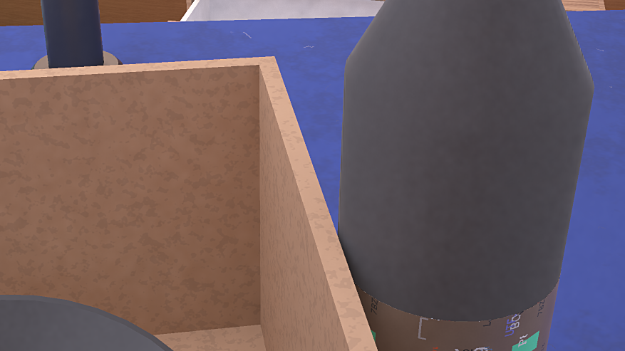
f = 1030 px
Of pixel (76,319) and pixel (83,184), the lower depth value goes to pixel (76,319).
Measured from the camera, pixel (323,258) is 374 mm away.
Pixel (166,332) lies at roughly 591 mm from the camera.
The estimated depth of pixel (57,312) from the camera is 433 mm.
